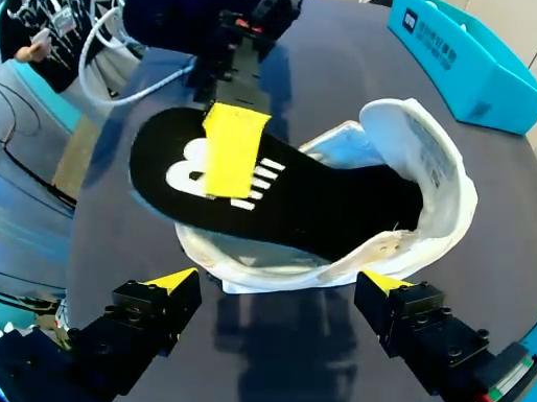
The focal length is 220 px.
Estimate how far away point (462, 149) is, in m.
0.252
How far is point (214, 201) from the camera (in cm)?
9.5
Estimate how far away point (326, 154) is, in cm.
13.9
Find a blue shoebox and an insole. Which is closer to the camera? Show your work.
Blue shoebox: pixel (437, 43), depth ≈ 26.0 cm
Insole: pixel (165, 163), depth ≈ 8.5 cm
Comparison: 8.5 < 26.0
Closer: insole
